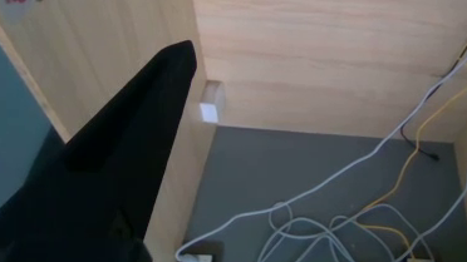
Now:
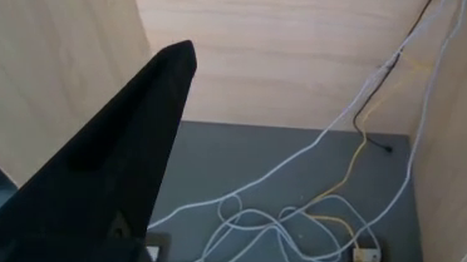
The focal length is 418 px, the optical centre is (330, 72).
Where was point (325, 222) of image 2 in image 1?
[378, 232]
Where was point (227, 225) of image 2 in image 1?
[279, 233]
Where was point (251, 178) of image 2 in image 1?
[300, 187]
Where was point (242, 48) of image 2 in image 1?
[297, 55]
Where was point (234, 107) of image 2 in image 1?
[280, 114]
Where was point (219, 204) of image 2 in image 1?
[270, 213]
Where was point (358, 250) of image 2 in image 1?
[412, 260]
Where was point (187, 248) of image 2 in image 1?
[241, 257]
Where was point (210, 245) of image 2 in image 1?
[263, 253]
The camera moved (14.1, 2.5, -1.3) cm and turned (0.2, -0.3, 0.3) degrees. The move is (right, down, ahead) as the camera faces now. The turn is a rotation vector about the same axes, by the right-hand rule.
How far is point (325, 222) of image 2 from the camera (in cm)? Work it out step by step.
Match in image 1: (378, 232)
Lens distortion: small
Corrected for the turn = (378, 232) rotated by (-0.2, 0.3, -0.3) degrees = (381, 234)
Parallax in x = 381 − 325 = 56 px
Pixels from centre = 381 − 330 = 51 px
Depth = (focal length × move right − pixels from centre × move ahead) / parallax = (418 × 14.1 − 51 × (-1.3)) / 56 = (5893.8 − (-66.3)) / 56 = 5960.1 / 56 = 106.4 cm
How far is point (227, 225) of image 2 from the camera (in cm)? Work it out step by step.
Match in image 1: (279, 233)
Lens distortion: small
Corrected for the turn = (279, 233) rotated by (-0.2, 0.3, -0.3) degrees = (282, 235)
Parallax in x = 282 − 227 = 55 px
Pixels from centre = 282 − 330 = -48 px
Depth = (focal length × move right − pixels from centre × move ahead) / parallax = (418 × 14.1 − (-48) × (-1.3)) / 55 = (5893.8 − 62.4) / 55 = 5831.4 / 55 = 106.0 cm
